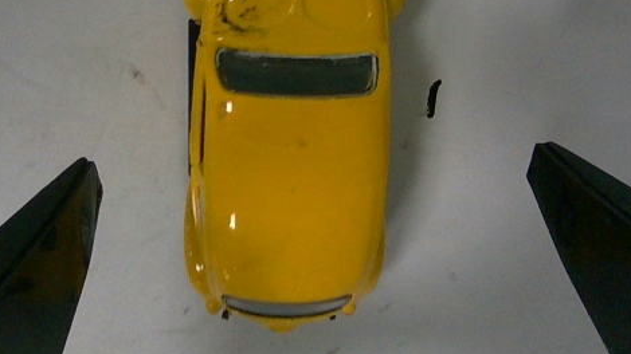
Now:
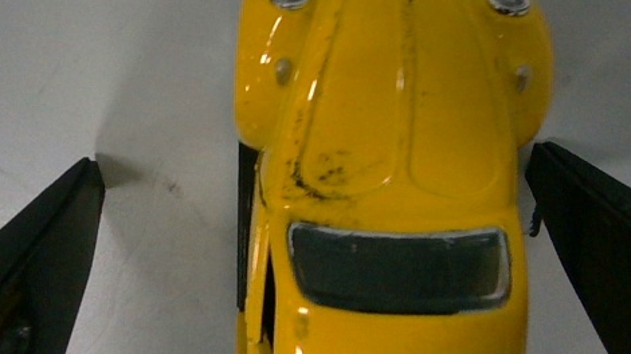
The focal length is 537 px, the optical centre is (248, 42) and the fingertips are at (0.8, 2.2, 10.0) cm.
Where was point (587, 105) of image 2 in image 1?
[460, 1]
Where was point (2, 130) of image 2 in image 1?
[0, 25]
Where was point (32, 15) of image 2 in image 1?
out of view
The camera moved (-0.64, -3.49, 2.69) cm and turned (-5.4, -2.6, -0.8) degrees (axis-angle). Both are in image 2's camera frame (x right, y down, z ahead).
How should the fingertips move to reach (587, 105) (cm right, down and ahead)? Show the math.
Same point in image 1: (460, 1)
Lens distortion: small
With the camera's turn undone = (460, 1) rotated by (5.4, 2.6, 0.8) degrees = (492, -48)
Parallax in y = -48 - 105 = -153 px
Pixels from centre = -48 - 42 = -90 px
Depth = (focal length * move down - pixels from centre * move ahead) / parallax = (537 * (-3.49) - (-90) * 2.69) / (-153) = (-1874.13 - (-242.1)) / (-153) = -1632.03 / (-153) = 10.7 cm
Right of the camera = (x - centre x) * depth / focal length = (587 - 248) * 10.7 / 537 = 6.8 cm
Down from the camera = (y - centre y) * depth / focal length = (105 - 42) * 10.7 / 537 = 1.3 cm
Offset = (right, down, depth) - fingertips = (6.8, 1.3, 10.7) - (0.8, 2.2, 10.0) = (6.0, -0.9, 0.7) cm
Between the fingers? no
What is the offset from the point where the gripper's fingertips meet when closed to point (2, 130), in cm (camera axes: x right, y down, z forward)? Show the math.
Same point in image 1: (0, 25)
Lens distortion: small
With the camera's turn undone = (0, 25) rotated by (5.4, 2.6, 0.8) degrees = (28, -28)
Parallax in y = -28 - 130 = -158 px
Pixels from centre = -28 - 42 = -70 px
Depth = (focal length * move down - pixels from centre * move ahead) / parallax = (537 * (-3.49) - (-70) * 2.69) / (-158) = (-1874.13 - (-188.3)) / (-158) = -1685.83 / (-158) = 10.7 cm
Right of the camera = (x - centre x) * depth / focal length = (2 - 248) * 10.7 / 537 = -4.9 cm
Down from the camera = (y - centre y) * depth / focal length = (130 - 42) * 10.7 / 537 = 1.8 cm
Offset = (right, down, depth) - fingertips = (-4.9, 1.8, 10.7) - (0.8, 2.2, 10.0) = (-5.7, -0.4, 0.7) cm
Between the fingers? no
